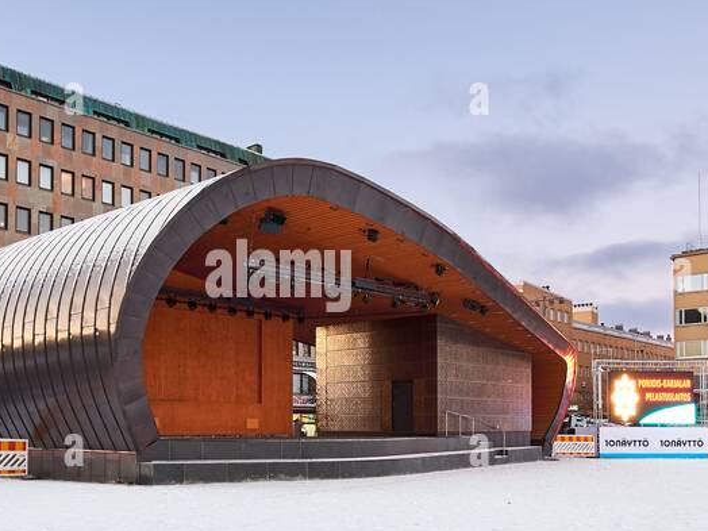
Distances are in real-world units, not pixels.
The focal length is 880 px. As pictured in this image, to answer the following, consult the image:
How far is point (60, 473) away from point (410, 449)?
1176 cm

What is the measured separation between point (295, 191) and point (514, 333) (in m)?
15.2

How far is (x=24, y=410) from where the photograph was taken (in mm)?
25175

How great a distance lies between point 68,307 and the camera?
23312 millimetres

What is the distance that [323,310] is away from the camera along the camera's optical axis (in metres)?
34.3

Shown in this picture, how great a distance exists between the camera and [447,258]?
3050cm

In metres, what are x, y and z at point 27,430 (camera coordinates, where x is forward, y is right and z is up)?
(25.39, -9.86, -4.97)

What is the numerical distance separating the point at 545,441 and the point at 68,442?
23.4 metres

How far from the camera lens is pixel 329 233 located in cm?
2831

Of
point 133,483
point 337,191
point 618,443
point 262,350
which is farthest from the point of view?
point 618,443

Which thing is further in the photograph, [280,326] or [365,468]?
[280,326]

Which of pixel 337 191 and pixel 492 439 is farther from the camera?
pixel 492 439

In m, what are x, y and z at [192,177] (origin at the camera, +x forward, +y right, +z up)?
(72.97, -13.59, 7.22)

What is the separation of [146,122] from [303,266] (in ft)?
149

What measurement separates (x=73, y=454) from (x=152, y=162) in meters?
47.6

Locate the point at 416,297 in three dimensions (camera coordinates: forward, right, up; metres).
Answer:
(32.84, 2.25, -1.26)

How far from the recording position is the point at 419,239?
29.1 m

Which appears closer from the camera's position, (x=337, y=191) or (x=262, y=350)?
(x=337, y=191)

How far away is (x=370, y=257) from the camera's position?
99.3ft

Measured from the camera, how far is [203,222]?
23288mm

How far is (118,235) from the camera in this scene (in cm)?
2391

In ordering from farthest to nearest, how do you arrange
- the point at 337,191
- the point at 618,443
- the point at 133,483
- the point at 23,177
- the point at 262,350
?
the point at 23,177 → the point at 618,443 → the point at 262,350 → the point at 337,191 → the point at 133,483

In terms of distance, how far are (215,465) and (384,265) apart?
35.0 feet
